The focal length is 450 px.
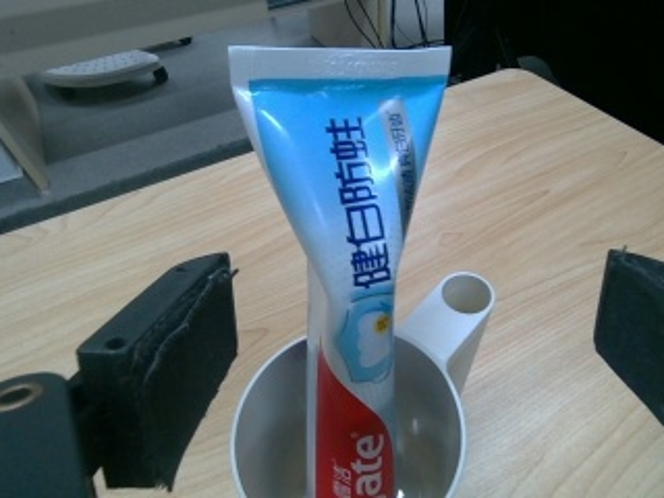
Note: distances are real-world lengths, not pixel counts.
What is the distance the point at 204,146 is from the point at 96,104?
577 mm

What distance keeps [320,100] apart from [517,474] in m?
0.207

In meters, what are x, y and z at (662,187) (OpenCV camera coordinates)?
(0.275, -0.051, 0.350)

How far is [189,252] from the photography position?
1.130 feet

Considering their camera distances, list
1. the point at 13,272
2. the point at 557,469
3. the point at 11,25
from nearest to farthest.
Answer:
the point at 557,469 < the point at 13,272 < the point at 11,25

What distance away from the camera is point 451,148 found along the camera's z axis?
1.345 ft

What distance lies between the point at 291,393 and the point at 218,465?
93 millimetres

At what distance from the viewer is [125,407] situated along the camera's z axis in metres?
0.065

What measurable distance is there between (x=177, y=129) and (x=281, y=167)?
5.511 ft

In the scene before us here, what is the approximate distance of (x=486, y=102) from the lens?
1.518 feet

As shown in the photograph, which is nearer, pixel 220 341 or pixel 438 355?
pixel 220 341

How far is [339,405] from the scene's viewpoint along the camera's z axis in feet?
0.424

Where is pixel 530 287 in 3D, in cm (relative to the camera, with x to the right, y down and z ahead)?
(13.4, 2.6, 29.4)

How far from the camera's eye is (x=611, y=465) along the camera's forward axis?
8.46 inches

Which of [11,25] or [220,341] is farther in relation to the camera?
[11,25]

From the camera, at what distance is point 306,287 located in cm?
31.2

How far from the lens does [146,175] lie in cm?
147.3

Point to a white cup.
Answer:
(455, 320)
